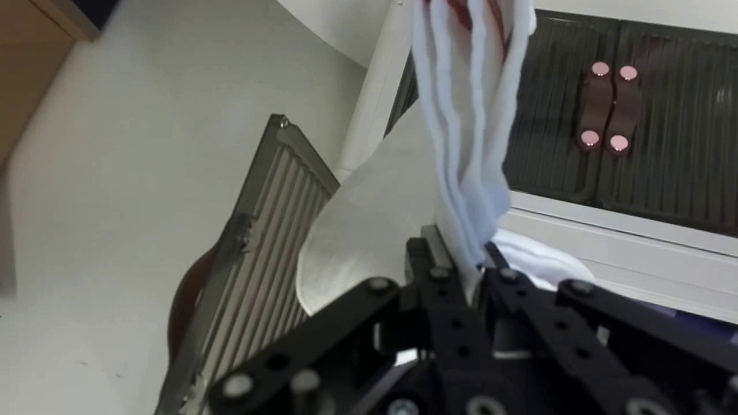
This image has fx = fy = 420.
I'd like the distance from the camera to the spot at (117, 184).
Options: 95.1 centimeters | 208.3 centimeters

95.1 centimeters

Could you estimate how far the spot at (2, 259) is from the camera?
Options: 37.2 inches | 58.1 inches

37.2 inches

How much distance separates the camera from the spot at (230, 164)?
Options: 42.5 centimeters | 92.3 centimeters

92.3 centimeters

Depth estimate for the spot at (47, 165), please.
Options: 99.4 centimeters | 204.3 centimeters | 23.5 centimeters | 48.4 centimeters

99.4 centimeters

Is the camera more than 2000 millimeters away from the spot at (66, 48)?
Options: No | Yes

No

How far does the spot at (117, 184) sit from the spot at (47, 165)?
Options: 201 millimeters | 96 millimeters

201 millimeters

